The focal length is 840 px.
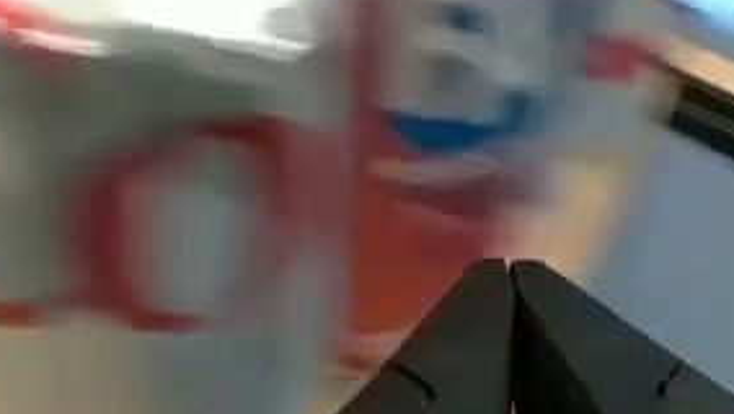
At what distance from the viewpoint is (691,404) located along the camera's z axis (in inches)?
2.62

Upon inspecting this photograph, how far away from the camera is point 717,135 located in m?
0.644

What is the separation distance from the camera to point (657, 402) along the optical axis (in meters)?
0.067

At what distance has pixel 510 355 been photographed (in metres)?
0.081

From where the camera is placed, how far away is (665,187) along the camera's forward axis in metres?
0.608

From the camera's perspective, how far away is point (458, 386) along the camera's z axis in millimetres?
71

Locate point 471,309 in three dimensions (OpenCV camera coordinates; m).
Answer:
(0.011, 0.011, 0.089)

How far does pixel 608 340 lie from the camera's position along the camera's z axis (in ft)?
0.260

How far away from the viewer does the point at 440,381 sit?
0.237ft

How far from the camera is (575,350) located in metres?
0.078
